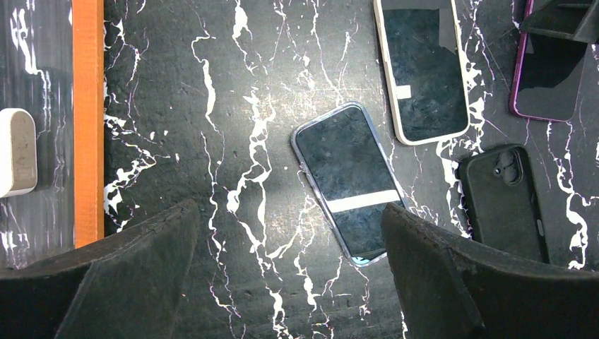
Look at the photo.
If the purple-rimmed phone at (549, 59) is the target, which direction of camera turn would correct the aim, right or left?
Right
On a centred gripper, which side is a bumper pad against the purple-rimmed phone least needed, left or right?
Left
